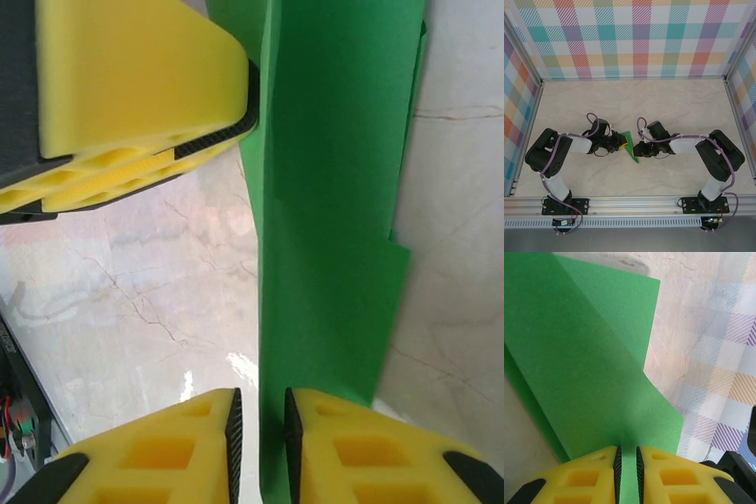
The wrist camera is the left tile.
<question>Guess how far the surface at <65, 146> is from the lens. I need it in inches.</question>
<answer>2.5 inches.</answer>
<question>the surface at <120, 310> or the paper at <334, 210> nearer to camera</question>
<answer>The paper at <334, 210>.</answer>
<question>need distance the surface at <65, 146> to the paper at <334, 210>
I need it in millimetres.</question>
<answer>58 millimetres.</answer>
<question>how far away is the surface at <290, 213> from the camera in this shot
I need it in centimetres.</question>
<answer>10.1 centimetres.</answer>
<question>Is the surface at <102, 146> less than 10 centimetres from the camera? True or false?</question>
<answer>True.</answer>
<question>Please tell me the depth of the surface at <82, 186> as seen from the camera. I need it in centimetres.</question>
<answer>9.9 centimetres.</answer>
